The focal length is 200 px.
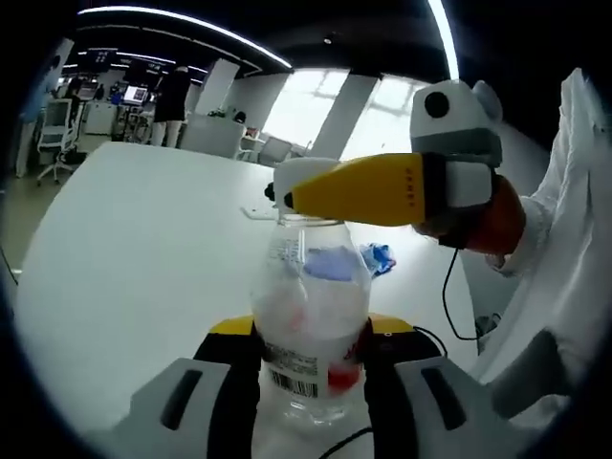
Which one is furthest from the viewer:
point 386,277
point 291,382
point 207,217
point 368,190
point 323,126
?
point 323,126

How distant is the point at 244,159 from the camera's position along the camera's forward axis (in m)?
3.074

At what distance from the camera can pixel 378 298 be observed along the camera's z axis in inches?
13.60

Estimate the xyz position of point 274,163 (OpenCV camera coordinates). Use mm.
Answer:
(-583, -990, 2974)

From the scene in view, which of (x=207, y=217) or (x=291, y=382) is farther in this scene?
(x=207, y=217)

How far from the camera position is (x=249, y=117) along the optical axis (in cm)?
448.6

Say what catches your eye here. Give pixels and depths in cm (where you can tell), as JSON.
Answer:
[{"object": "white sleeve", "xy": [575, 220]}, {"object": "blue-and-white packet", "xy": [378, 256]}, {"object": "white table", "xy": [143, 220], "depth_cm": 23.9}, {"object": "clear plastic bottle", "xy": [312, 296]}]

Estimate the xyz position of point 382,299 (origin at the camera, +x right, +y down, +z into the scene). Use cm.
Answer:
(13.3, 13.5, 34.7)

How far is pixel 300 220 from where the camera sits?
0.080 meters

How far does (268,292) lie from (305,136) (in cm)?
378.8

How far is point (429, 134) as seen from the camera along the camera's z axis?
0.124 metres

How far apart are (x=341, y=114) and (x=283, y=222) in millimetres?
3441

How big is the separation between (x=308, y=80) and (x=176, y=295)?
455.6 centimetres

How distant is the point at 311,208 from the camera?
63mm

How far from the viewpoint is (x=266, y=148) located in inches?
118.24

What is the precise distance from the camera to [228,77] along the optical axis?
160.63 inches

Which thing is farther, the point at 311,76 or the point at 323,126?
the point at 311,76
